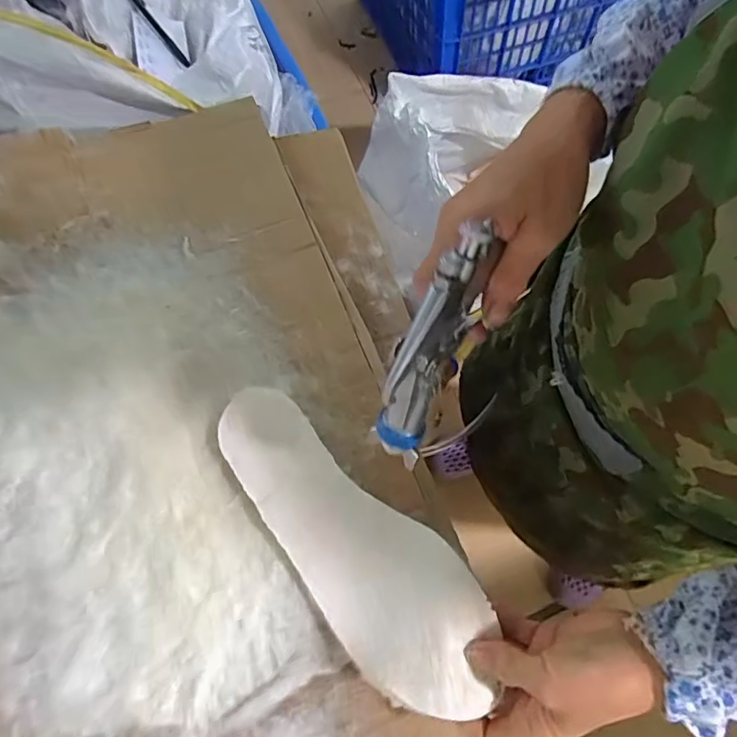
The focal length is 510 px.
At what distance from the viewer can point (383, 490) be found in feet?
1.38

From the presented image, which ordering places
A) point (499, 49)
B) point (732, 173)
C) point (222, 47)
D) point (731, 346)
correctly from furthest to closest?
point (499, 49) → point (222, 47) → point (731, 346) → point (732, 173)

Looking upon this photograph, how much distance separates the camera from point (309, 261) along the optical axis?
48.4cm

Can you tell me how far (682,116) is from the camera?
195 millimetres

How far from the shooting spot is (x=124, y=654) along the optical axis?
0.39 meters

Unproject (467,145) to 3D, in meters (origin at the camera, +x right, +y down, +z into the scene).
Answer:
(0.248, -0.555, 1.212)

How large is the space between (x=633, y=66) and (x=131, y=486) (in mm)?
445

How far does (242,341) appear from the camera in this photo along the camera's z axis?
0.46 metres

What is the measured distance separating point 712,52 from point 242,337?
1.252 ft

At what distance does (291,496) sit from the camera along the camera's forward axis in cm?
39.8

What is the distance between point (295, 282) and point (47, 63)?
0.39m

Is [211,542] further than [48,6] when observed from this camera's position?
No

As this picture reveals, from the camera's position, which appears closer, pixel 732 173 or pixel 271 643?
pixel 732 173

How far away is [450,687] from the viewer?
33.2 cm

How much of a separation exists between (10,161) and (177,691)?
1.625 ft

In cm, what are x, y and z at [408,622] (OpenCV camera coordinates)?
(2.8, 16.9, 35.8)

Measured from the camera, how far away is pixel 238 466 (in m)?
0.40

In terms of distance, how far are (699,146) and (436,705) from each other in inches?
13.34

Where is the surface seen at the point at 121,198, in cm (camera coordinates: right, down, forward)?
(-24.9, -17.5, 53.0)

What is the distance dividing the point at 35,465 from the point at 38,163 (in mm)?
300

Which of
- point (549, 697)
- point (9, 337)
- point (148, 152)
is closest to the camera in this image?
point (549, 697)

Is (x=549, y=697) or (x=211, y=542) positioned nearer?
(x=549, y=697)

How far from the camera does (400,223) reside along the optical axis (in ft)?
3.17
